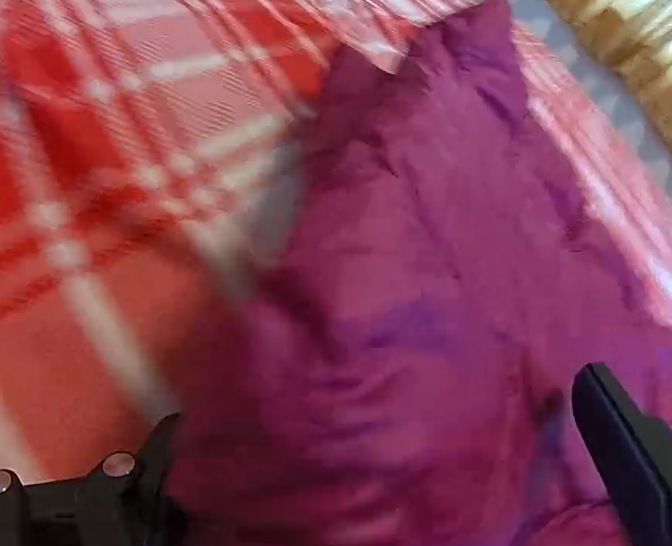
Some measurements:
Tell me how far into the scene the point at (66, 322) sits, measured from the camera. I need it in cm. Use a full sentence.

The point at (66, 322) sits 10.6 cm from the camera.

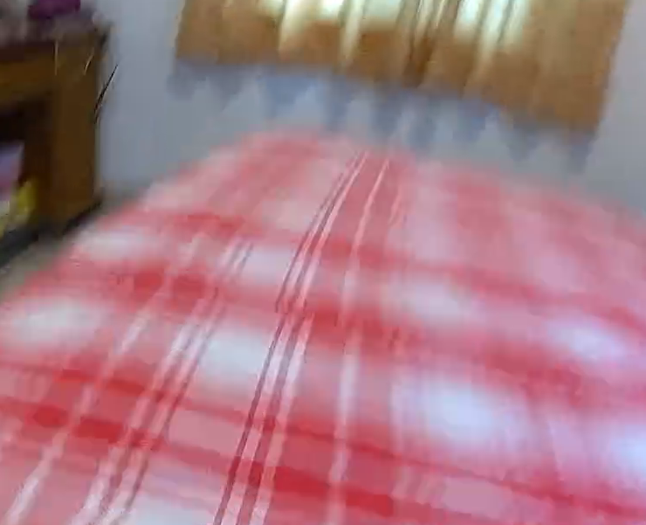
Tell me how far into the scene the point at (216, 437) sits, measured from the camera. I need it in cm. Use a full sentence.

The point at (216, 437) sits 30.1 cm from the camera.

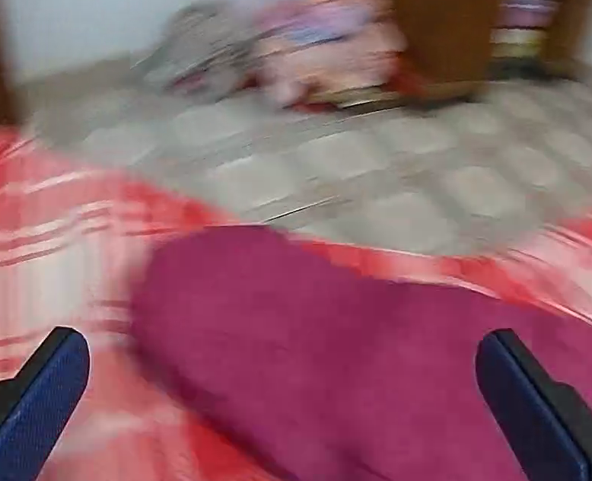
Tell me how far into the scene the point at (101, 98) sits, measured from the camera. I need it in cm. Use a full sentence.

The point at (101, 98) sits 139.5 cm from the camera.

